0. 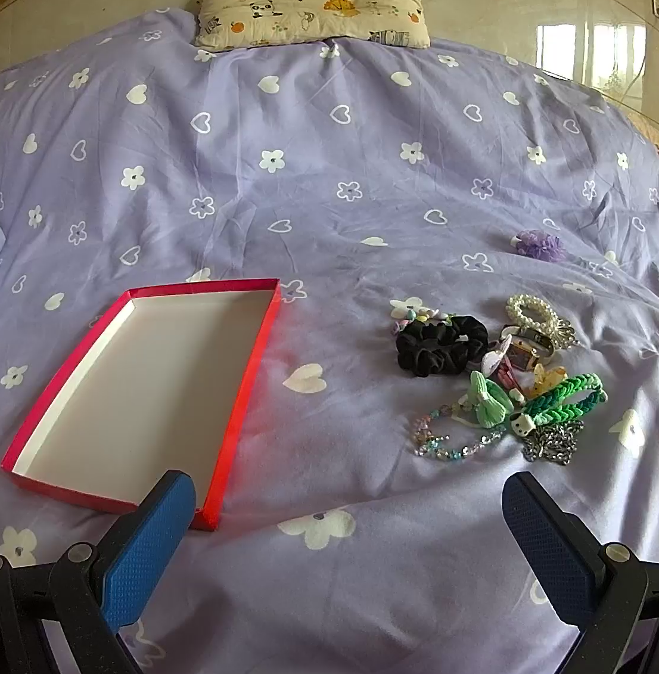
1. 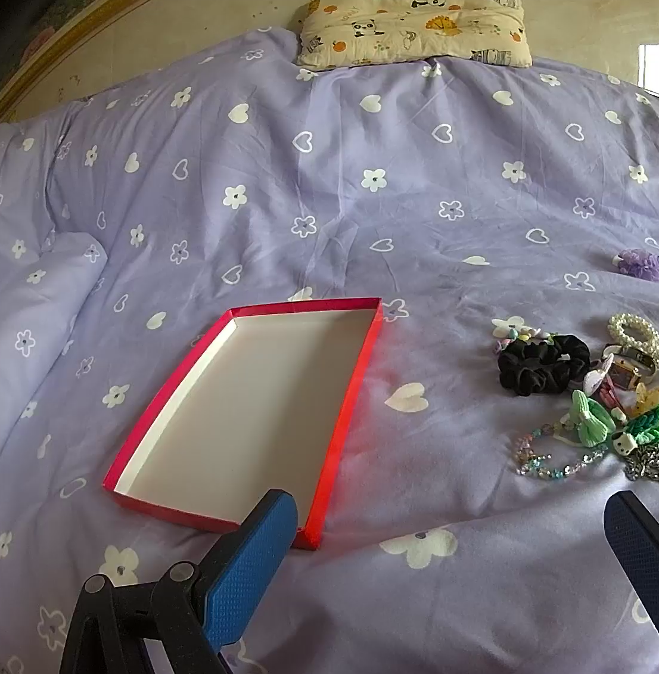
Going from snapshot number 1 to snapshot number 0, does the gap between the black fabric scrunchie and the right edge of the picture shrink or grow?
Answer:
Grow.
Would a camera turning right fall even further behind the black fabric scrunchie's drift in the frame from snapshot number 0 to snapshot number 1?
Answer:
No.
